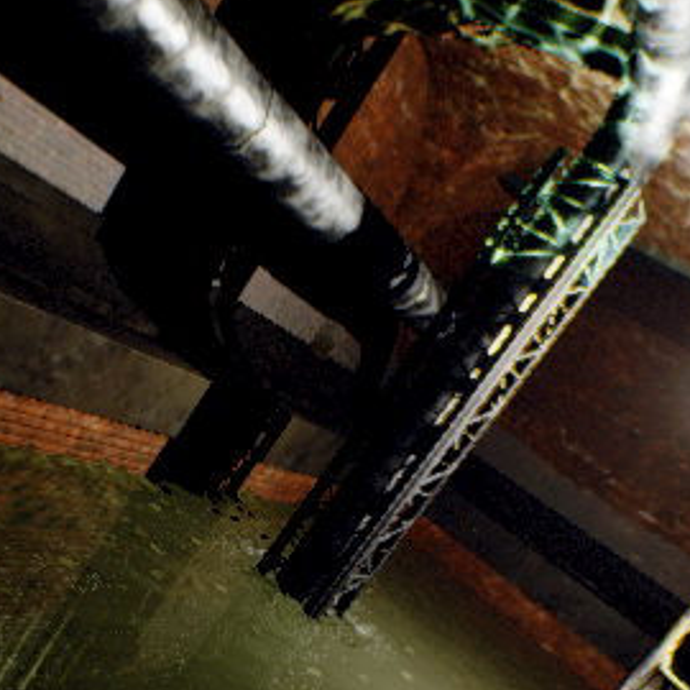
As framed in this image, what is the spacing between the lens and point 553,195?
25.5ft

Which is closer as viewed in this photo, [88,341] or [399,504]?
[88,341]

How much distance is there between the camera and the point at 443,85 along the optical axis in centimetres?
1276

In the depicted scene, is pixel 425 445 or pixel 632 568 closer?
pixel 425 445

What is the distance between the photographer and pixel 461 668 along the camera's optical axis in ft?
46.9

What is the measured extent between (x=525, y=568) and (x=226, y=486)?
6859 mm

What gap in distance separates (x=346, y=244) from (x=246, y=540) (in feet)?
15.4

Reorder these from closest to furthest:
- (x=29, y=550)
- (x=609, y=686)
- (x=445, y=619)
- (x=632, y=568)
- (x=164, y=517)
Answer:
(x=29, y=550) < (x=164, y=517) < (x=609, y=686) < (x=445, y=619) < (x=632, y=568)

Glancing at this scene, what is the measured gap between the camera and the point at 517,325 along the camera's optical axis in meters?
7.39

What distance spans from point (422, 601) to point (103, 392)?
31.7 ft

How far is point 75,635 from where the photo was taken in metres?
8.78

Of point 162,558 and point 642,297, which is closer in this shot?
point 162,558

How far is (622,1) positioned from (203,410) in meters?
4.96

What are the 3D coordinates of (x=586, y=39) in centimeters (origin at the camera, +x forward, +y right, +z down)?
(823, 200, -249)

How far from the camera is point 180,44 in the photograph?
5.46 m

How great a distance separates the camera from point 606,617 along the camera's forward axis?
13669 millimetres

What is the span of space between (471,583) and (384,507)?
317 inches

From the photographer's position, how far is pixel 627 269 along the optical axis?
15.7m

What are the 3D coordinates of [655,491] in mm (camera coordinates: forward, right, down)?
(16154, 5777, 2906)

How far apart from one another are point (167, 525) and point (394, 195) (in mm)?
6923

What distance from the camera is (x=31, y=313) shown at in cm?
597

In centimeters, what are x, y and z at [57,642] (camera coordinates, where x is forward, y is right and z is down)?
(857, -329, 338)

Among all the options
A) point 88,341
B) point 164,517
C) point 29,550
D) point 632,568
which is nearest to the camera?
point 88,341
